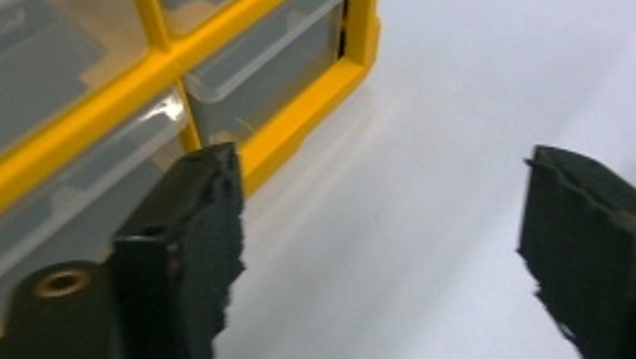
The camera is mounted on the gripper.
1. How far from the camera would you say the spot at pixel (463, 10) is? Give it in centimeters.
39.1 centimeters
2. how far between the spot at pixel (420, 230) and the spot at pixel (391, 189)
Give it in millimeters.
30 millimeters
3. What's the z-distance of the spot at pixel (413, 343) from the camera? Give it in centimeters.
26.1 centimeters
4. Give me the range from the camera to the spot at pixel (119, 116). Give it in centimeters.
19.2 centimeters
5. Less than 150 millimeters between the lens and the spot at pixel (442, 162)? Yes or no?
No
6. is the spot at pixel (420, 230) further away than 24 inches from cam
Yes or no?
No
